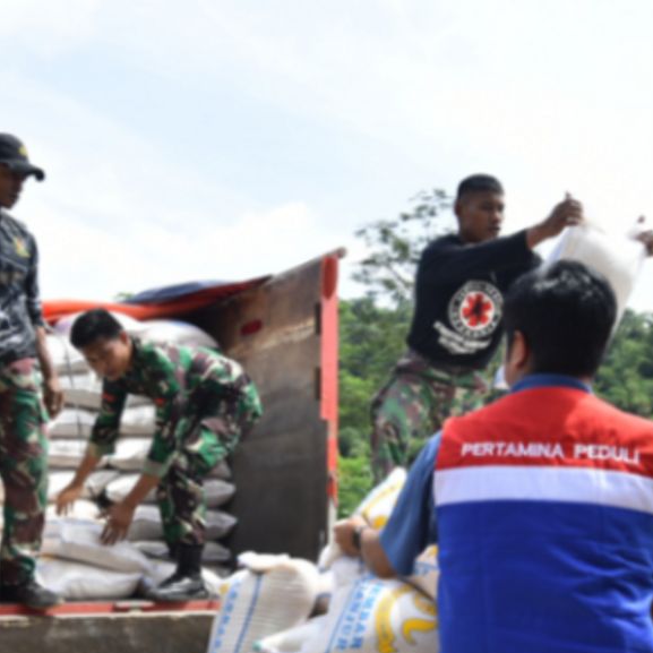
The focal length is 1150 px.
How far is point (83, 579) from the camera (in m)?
3.84
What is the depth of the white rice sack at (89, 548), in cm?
396.9
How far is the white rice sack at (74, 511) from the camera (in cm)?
444.5
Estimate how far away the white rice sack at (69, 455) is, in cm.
476.2
